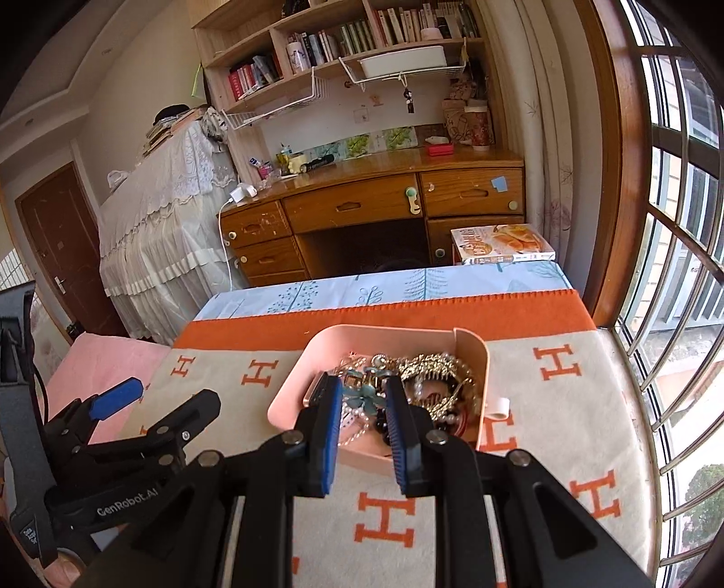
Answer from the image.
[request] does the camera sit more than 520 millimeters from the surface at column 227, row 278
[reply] yes
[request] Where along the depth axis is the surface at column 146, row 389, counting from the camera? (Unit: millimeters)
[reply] 353 millimeters from the camera.
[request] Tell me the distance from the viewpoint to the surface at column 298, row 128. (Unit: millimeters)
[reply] It's about 1168 millimeters away.
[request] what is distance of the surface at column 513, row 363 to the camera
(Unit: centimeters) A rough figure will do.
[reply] That's 25 centimeters.
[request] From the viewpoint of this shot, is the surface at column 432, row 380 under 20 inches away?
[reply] yes
